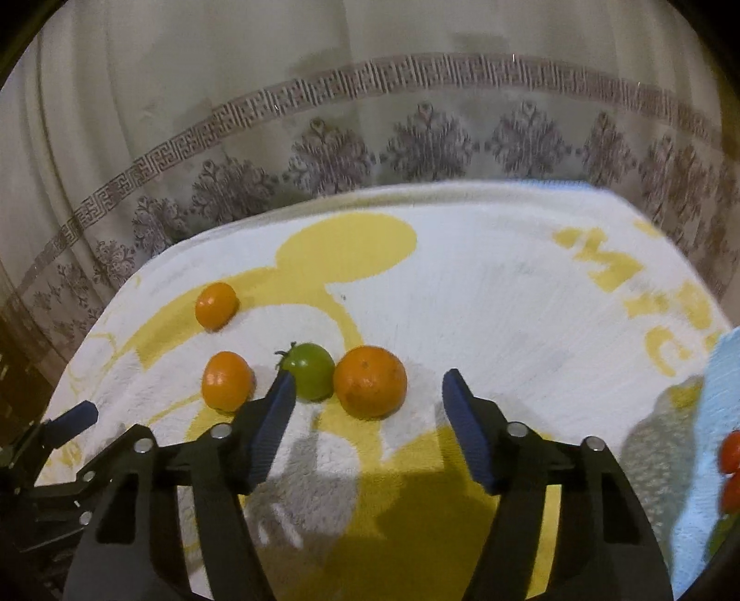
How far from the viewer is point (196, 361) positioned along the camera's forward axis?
0.21m

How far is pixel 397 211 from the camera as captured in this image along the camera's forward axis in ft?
1.04

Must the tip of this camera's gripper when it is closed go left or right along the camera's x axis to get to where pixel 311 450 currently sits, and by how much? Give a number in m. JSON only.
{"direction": "left", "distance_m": 0.032}

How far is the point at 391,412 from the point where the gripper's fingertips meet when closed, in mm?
36

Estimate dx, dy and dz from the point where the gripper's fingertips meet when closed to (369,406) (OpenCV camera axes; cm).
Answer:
(0.0, 1.7, 1.1)

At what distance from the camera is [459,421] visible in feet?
0.32

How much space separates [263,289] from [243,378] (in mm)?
108

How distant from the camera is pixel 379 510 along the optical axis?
11.2cm

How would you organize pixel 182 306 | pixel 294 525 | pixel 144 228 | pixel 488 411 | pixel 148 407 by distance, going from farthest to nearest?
pixel 144 228 → pixel 182 306 → pixel 148 407 → pixel 294 525 → pixel 488 411

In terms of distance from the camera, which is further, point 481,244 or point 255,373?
point 481,244

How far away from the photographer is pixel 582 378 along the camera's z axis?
12.8 cm

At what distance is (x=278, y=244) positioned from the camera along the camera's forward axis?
1.060 ft

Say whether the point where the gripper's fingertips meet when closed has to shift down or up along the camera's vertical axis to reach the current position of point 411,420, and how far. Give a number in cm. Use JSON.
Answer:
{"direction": "down", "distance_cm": 2.8}

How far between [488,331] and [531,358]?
0.113 feet

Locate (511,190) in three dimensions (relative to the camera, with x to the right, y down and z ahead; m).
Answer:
(0.163, -0.126, 0.272)

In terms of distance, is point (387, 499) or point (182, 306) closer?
point (387, 499)

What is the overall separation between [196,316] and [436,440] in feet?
0.71

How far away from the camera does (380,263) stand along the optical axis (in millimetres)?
250

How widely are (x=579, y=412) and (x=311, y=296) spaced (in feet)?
0.69

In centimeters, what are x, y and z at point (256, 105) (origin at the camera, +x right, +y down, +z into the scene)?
(-15.4, -27.6, 30.5)

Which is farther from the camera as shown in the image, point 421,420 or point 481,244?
point 481,244

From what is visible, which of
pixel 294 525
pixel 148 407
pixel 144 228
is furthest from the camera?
pixel 144 228

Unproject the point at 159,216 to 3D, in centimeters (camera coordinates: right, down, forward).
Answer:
(-41.0, -17.1, 43.5)

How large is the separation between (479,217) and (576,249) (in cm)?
10.6

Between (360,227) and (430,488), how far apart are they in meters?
0.26

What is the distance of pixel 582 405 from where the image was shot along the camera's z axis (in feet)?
0.38

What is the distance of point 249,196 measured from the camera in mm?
416
